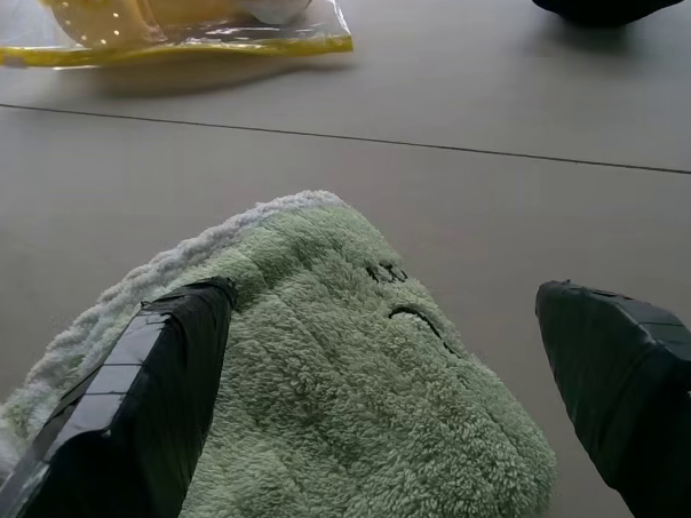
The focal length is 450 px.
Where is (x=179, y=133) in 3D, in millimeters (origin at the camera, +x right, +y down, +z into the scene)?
(-98, -74, 260)

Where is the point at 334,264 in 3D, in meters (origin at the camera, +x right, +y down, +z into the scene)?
(-0.004, 0.002, 0.147)

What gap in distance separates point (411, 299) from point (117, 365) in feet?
0.332

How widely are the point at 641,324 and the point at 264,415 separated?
0.290 ft

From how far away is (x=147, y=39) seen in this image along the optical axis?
0.319 metres

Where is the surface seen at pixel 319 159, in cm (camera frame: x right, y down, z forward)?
(-1.4, -5.3, 23.8)

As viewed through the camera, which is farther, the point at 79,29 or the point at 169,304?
the point at 79,29

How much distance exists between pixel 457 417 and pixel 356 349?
0.034 m

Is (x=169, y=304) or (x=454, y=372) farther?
(x=454, y=372)

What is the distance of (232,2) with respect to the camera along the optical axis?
1.133 ft

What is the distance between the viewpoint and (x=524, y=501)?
11.1 cm

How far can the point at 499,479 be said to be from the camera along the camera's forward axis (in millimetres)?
114

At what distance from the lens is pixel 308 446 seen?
116mm

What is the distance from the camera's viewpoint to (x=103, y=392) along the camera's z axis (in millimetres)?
58

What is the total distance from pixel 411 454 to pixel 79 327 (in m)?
0.111

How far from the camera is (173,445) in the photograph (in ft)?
0.219

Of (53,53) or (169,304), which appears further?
(53,53)

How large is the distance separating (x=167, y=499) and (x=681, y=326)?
0.082 m

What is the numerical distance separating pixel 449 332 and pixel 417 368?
0.022 meters

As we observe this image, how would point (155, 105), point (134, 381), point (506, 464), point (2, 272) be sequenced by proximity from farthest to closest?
point (155, 105)
point (2, 272)
point (506, 464)
point (134, 381)

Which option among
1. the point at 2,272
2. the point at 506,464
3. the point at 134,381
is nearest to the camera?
the point at 134,381

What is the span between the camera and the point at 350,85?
28.3cm

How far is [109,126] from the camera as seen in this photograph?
10.59 inches
